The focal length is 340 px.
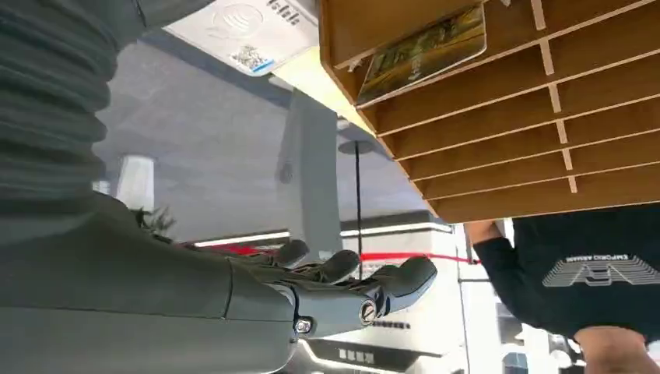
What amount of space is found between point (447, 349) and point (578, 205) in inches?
209.59

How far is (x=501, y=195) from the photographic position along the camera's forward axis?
25.0cm

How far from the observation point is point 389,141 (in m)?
0.226

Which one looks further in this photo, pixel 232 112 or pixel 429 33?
pixel 232 112

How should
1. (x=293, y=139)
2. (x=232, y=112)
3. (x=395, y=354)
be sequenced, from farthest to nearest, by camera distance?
(x=395, y=354), (x=232, y=112), (x=293, y=139)

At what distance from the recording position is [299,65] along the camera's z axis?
11.58 inches

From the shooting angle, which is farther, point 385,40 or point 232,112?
point 232,112

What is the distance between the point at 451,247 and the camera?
5525mm

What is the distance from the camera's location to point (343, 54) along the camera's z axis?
17.9cm

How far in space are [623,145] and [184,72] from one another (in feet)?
5.583

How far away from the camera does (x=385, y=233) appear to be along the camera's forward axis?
17.931 feet

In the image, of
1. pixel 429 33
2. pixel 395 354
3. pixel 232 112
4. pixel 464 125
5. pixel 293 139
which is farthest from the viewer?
pixel 395 354

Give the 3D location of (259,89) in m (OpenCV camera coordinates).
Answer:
(-0.367, -0.516, 1.740)

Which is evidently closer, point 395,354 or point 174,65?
point 174,65

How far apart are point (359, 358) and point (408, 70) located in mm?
5774

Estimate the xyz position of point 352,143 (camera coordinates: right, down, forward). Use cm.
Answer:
(17.0, -34.2, 255.3)

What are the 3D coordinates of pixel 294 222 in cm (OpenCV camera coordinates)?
(-14.5, 13.5, 136.8)

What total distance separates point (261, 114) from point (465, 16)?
1967 mm

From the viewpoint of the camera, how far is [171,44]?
1373mm

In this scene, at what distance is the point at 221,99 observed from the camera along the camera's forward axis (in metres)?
1.825

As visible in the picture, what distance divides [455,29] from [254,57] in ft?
0.470

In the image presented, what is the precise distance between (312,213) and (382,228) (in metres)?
4.292

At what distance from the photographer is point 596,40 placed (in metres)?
0.151
